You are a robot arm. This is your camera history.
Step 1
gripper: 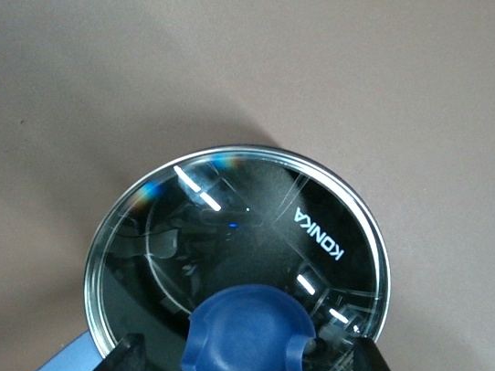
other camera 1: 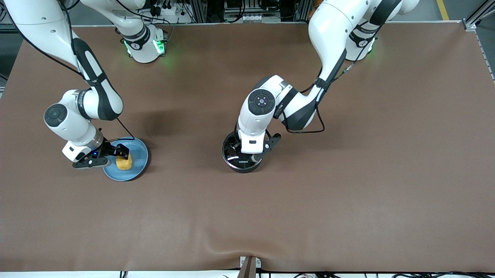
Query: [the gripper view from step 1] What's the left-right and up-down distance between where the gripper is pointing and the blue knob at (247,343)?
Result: 0.1 centimetres left / 1.0 centimetres up
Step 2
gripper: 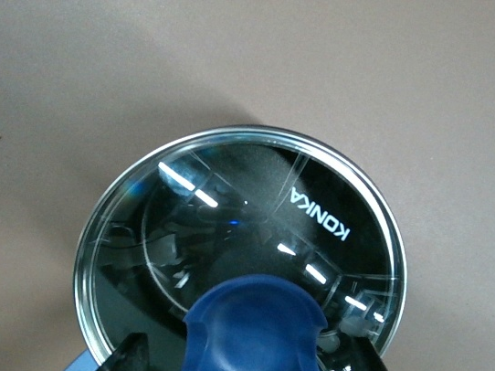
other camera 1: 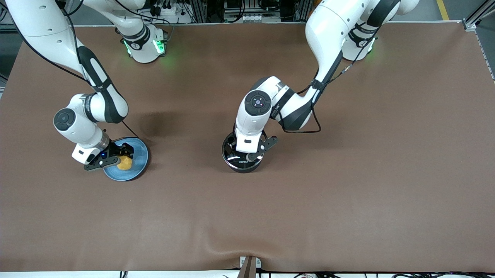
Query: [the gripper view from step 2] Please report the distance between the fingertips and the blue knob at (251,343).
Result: Around 2.6 centimetres
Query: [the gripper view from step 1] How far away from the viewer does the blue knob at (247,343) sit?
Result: Around 15.7 centimetres
